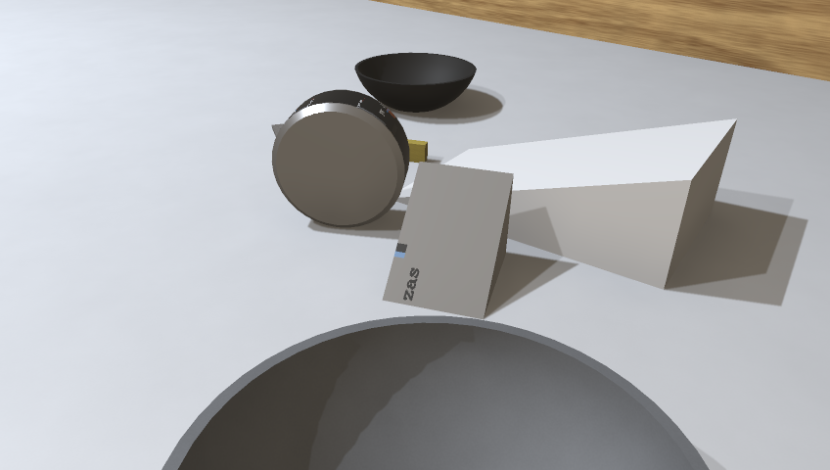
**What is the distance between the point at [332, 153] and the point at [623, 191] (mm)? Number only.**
173

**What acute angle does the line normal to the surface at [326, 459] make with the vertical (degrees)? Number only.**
38

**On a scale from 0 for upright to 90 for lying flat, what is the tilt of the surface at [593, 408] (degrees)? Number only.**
28

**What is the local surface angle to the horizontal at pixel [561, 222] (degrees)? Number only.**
90

